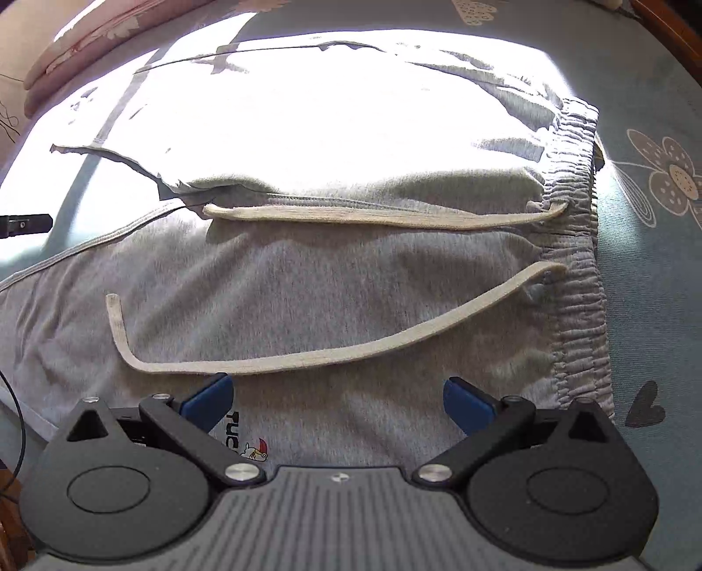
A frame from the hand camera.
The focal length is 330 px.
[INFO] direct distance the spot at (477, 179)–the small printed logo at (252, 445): 230 millimeters
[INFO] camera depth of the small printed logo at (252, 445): 181 millimeters
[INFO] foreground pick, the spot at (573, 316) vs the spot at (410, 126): the spot at (573, 316)
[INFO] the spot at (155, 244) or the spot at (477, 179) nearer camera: the spot at (477, 179)
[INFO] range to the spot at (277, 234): 219 millimeters
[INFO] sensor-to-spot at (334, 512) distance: 48 millimeters
